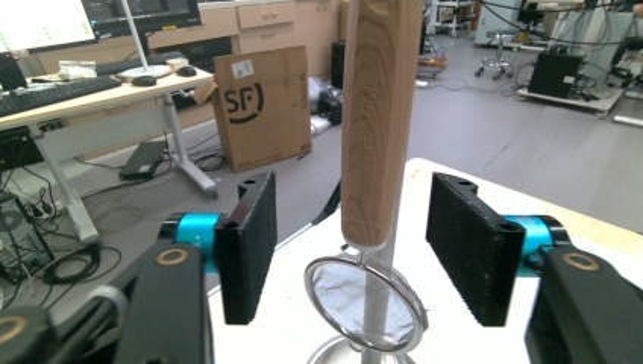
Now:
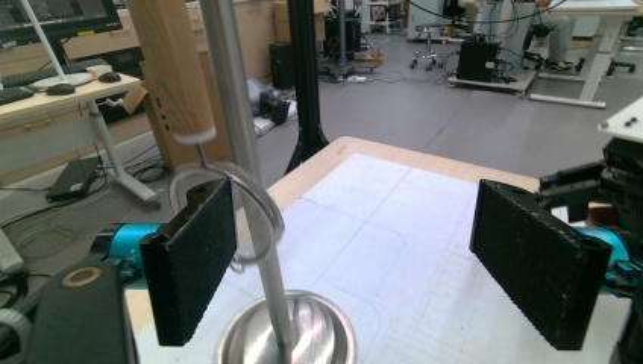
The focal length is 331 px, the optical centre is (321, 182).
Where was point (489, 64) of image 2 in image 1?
[568, 79]
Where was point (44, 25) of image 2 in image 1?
[135, 19]
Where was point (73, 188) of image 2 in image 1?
[142, 169]
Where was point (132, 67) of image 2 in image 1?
[203, 58]
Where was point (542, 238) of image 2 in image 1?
on the gripper
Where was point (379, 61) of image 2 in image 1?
[443, 66]
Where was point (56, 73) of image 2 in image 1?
[141, 64]
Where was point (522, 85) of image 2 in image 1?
[605, 105]
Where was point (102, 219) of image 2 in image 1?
[165, 202]
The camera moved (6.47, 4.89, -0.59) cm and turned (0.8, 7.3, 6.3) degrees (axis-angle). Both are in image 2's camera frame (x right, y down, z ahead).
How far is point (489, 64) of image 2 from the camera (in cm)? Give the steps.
Match in image 1: (568, 79)
Lens distortion: small
Corrected for the turn = (568, 79) rotated by (-0.8, -7.3, -6.3) degrees = (496, 70)
Parallax in x = 496 - 489 = 7 px, too small to triangulate
Depth by eye ≈ 292.3 cm
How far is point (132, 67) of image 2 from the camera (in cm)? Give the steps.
Match in image 1: (203, 58)
Lens distortion: small
Corrected for the turn = (203, 58) rotated by (-0.8, -7.3, -6.3) degrees = (140, 73)
Parallax in x = 140 - 132 = 8 px, too small to triangulate
Depth by eye ≈ 229.7 cm
